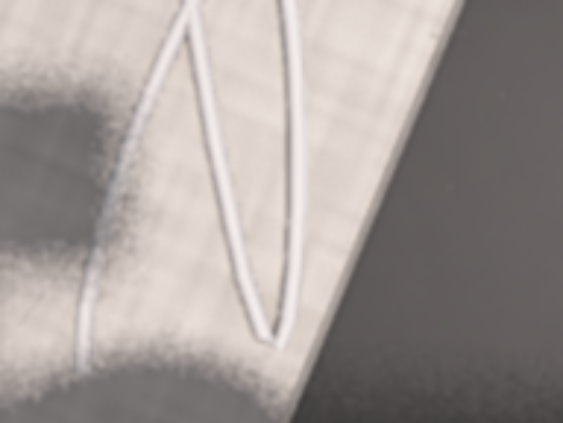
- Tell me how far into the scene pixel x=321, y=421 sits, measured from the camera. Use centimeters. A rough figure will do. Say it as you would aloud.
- ninety-seven centimetres
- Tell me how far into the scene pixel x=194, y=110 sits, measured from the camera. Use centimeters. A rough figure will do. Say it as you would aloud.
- twenty-six centimetres
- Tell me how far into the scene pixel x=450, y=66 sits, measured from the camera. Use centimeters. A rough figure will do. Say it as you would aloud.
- ninety-four centimetres
